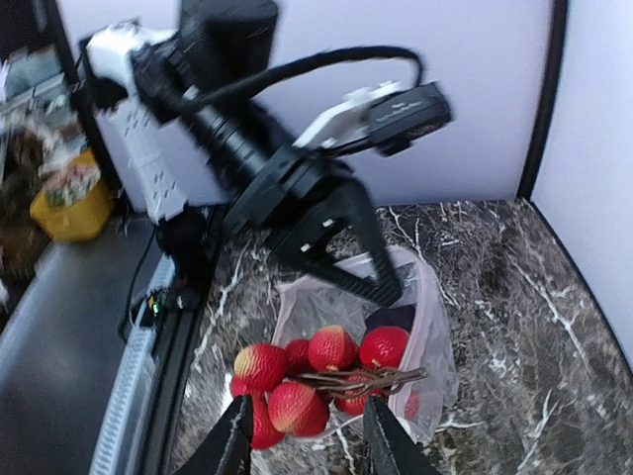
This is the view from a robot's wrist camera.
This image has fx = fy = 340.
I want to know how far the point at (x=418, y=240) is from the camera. About 63.2 cm.
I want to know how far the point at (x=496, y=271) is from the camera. About 55.2 cm.
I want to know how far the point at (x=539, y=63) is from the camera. About 54.2 cm.
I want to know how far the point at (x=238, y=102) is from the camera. About 21.3 cm.
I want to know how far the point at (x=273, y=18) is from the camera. About 16.3 cm.
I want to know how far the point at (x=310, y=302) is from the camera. About 25.5 cm.
